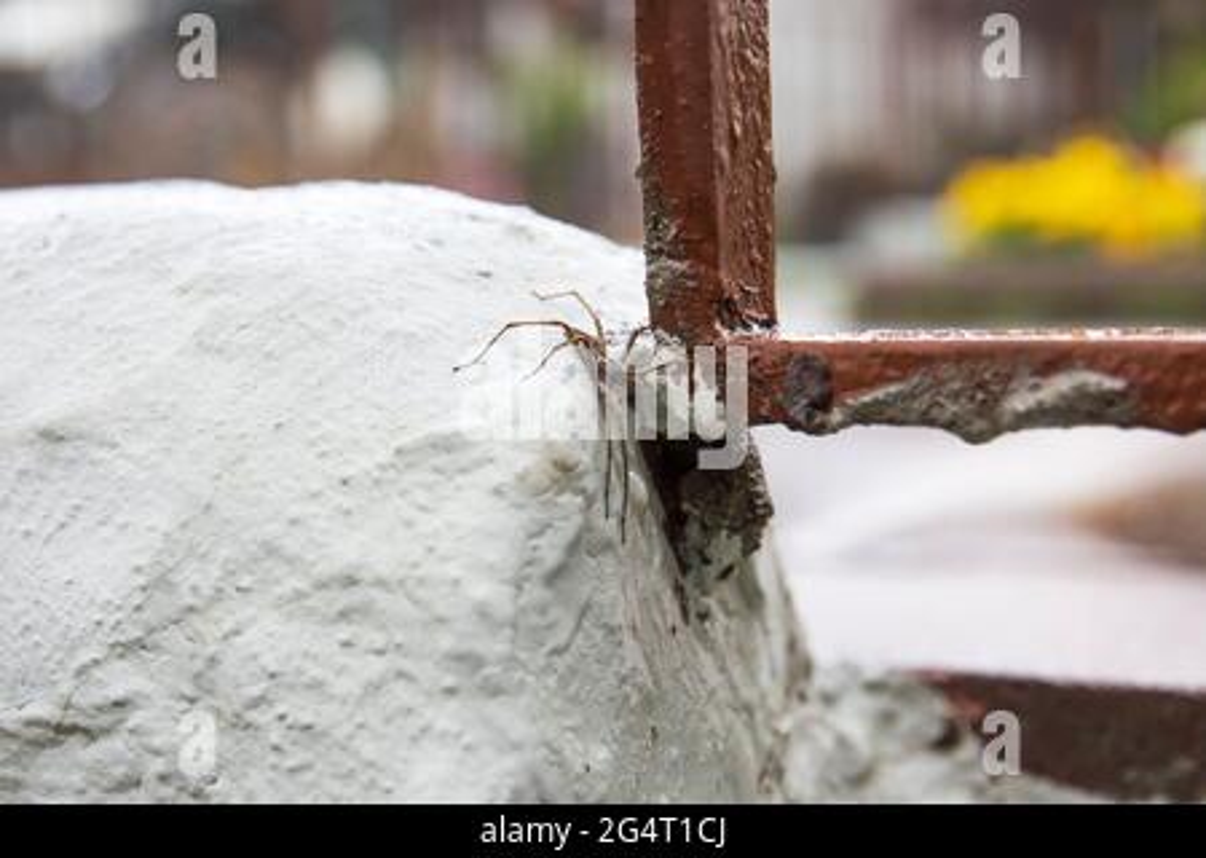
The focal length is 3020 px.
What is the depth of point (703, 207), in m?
0.56
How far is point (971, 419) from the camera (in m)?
0.54
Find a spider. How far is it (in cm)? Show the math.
Position in the image: (601, 379)
Opposite edges: (545, 293), (625, 540)
Size in the image = √((625 − 545)² + (540 − 293)²) = 260 px
Real size ≈ 4.8 cm
Depth = focal length × real size / size in the image = 3020 × 4.8 / 260 = 55.8 cm
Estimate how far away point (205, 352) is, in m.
0.56
